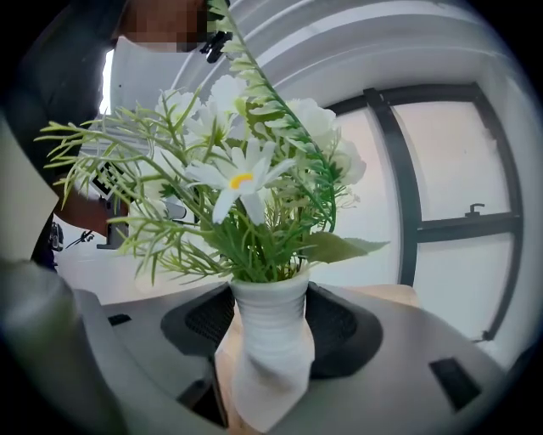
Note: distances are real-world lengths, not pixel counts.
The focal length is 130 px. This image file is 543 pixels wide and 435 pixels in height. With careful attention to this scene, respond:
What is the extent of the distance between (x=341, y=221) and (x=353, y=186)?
0.222 meters

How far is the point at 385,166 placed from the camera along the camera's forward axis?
553 mm

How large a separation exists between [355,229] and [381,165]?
16.13 inches

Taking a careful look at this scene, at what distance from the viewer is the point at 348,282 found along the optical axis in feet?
2.256

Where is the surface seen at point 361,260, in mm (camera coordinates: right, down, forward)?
(538, 239, 646)

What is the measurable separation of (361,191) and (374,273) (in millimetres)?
489

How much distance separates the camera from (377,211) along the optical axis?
593mm

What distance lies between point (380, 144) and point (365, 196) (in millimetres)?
335

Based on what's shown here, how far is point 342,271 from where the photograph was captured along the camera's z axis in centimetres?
71.5

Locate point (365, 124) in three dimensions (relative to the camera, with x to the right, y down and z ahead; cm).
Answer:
(60.0, -60.5, 59.2)

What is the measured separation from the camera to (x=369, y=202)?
24.50 inches

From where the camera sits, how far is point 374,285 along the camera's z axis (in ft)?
1.876

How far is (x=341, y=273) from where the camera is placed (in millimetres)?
718

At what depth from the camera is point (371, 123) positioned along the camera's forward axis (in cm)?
56.8
